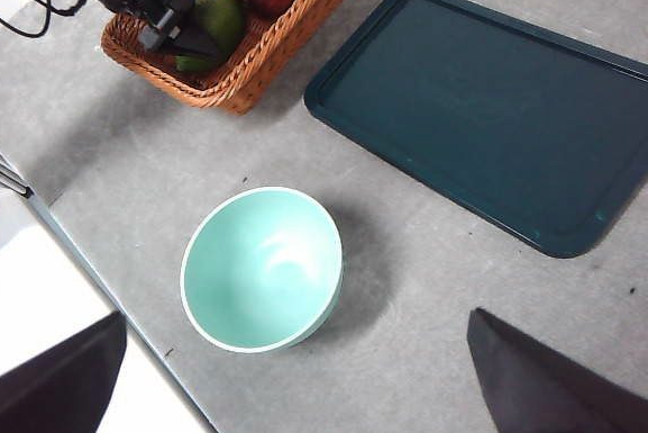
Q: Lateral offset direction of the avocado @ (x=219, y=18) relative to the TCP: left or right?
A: Left!
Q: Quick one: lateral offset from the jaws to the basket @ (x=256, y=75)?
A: Around 3.6cm to the left.
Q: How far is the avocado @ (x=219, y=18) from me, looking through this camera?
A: It's about 46.3cm away.
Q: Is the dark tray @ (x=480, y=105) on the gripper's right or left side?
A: Pretty sure it's right.
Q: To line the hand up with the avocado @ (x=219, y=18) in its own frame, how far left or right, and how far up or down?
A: Move the gripper 7.1cm to the left and 6.2cm up.
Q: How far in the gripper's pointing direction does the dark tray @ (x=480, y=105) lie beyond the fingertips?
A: The dark tray @ (x=480, y=105) is 30.1cm ahead.
